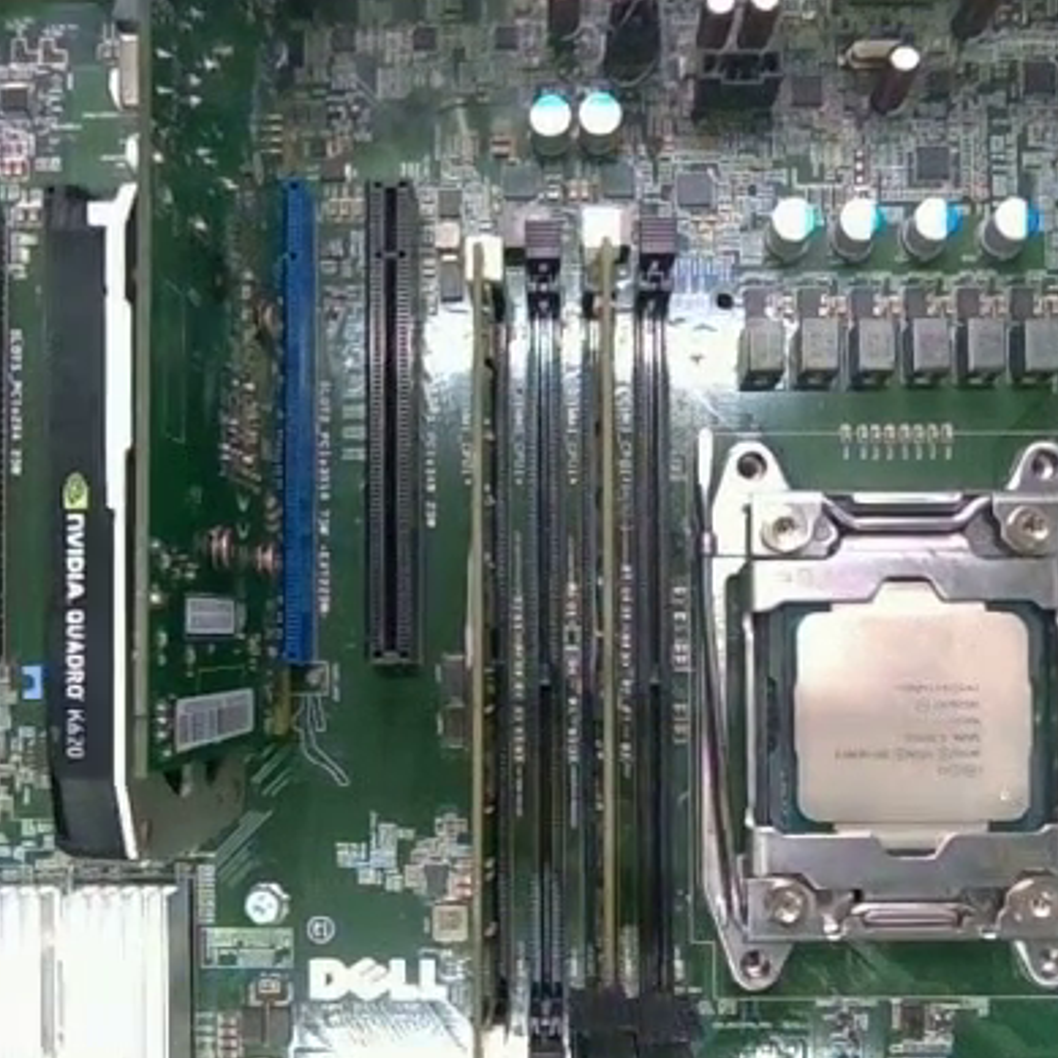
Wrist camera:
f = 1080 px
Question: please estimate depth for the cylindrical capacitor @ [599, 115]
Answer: Around 7.8 in

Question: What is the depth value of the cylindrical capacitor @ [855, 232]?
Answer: Around 7.8 in

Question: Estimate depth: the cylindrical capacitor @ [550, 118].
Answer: Around 7.8 in

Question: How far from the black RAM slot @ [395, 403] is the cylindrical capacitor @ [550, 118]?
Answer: Around 2.4 in

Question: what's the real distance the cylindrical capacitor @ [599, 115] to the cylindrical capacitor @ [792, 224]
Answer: Around 1.6 in

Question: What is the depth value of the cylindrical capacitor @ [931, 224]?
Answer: Around 7.8 in

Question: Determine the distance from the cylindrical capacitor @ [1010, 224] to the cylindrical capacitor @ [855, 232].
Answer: Around 1.1 in

